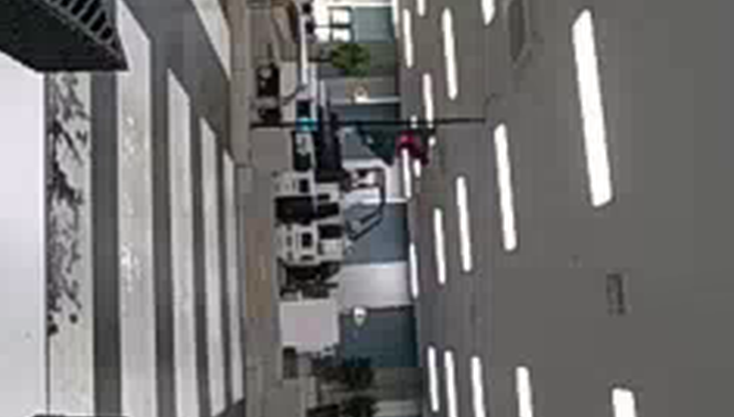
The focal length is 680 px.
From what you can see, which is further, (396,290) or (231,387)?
(396,290)

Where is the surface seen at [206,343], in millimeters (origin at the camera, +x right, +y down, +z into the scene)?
(-1132, 962, 4744)

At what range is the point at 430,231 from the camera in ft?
39.072

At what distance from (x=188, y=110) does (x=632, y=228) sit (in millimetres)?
2961

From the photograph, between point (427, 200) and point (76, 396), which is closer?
point (76, 396)

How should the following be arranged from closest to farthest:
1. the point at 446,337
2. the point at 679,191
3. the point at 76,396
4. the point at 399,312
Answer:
1. the point at 76,396
2. the point at 679,191
3. the point at 446,337
4. the point at 399,312

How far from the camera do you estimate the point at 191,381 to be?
4253mm

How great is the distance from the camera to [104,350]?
277.6 centimetres

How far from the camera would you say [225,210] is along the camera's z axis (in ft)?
19.276

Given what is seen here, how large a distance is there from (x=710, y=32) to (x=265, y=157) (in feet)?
15.312

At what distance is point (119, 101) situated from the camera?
3.227m

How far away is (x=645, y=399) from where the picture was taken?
3.793m

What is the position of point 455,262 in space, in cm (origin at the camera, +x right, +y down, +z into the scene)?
(124.2, 77.0, 944.1)

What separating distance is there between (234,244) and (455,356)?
4.795 m

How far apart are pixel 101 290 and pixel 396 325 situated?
438.03 inches

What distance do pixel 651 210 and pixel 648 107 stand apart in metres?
0.557

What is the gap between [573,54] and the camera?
187.40 inches

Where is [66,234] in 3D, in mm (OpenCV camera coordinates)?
(-1111, 100, 2496)

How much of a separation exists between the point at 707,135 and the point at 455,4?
592.7 cm

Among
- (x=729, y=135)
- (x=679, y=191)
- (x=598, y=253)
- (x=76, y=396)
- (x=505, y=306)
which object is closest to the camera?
(x=76, y=396)

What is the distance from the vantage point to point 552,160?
5.315m

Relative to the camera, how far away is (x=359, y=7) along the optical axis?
12.925 metres

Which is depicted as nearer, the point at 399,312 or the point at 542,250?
the point at 542,250
